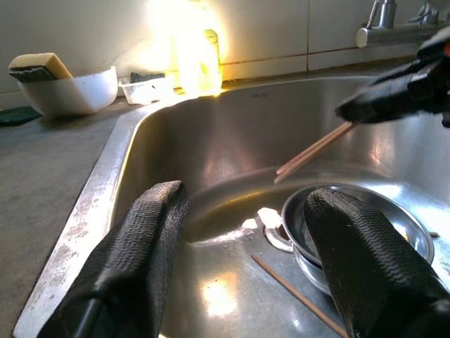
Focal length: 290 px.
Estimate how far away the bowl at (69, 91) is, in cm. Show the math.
True size: about 5.3 cm
Opposite edges: (67, 78), (73, 115)
Size in pixels = sqrt((73 - 67)^2 + (115 - 78)^2) = 37 px
Distance from the camera = focal length * true size / size in pixels = 290 * 5.3 / 37 = 41.5 cm
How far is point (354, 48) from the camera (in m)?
0.566
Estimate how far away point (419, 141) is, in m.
0.441
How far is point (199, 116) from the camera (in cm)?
48.0
